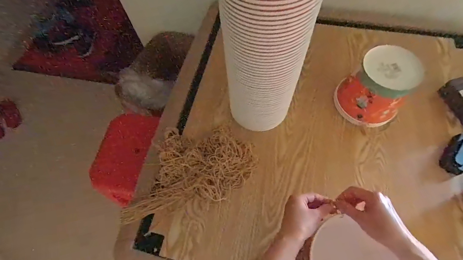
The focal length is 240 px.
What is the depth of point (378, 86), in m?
0.536
